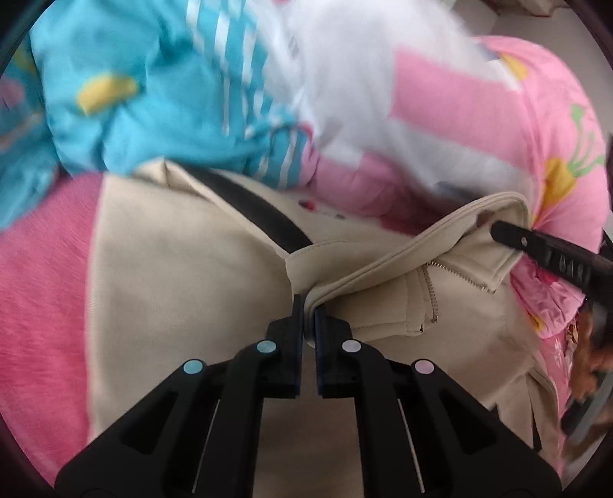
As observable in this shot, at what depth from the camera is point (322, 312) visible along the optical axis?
105 millimetres

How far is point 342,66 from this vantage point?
14.3 cm

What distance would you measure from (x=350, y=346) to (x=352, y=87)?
0.616 feet

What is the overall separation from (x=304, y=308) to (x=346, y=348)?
0.113 ft

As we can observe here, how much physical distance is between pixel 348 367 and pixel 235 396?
0.134ft

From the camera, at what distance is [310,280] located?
0.122 m

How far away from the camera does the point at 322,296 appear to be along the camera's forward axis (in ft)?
0.370

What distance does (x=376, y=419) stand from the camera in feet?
0.157

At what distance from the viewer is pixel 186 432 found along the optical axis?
0.044m

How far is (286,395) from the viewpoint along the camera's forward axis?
0.073m

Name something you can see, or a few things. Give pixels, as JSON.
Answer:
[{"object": "crumpled turquoise bedsheet", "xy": [134, 96]}, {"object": "pink blanket", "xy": [42, 268]}, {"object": "beige zip-up jacket", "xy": [184, 276]}, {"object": "zipper", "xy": [431, 291]}]

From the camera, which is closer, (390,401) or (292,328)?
(390,401)

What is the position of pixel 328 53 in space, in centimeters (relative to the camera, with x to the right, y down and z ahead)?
(1.7, -14.9, 13.4)

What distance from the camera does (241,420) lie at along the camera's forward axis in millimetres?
48

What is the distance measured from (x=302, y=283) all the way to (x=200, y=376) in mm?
71

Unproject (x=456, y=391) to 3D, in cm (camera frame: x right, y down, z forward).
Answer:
(4.7, 4.5, 5.3)

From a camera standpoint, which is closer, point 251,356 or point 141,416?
point 141,416

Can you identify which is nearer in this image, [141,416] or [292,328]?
[141,416]
